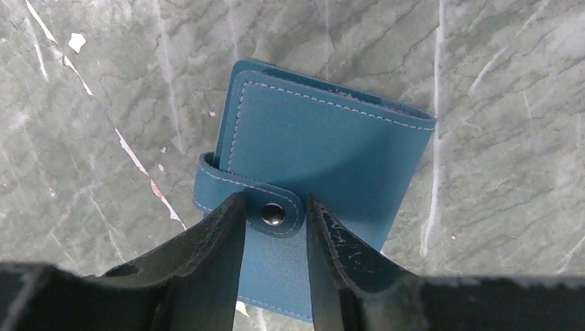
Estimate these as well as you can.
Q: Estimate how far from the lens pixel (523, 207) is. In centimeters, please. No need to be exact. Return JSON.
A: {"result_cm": 16}
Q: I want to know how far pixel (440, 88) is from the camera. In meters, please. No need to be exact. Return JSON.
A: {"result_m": 0.14}
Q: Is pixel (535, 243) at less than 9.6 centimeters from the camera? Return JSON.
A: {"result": false}
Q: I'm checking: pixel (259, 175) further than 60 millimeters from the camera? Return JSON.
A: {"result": true}
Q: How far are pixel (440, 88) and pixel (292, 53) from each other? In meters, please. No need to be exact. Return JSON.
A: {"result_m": 0.06}
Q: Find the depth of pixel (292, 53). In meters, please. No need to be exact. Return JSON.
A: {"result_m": 0.14}
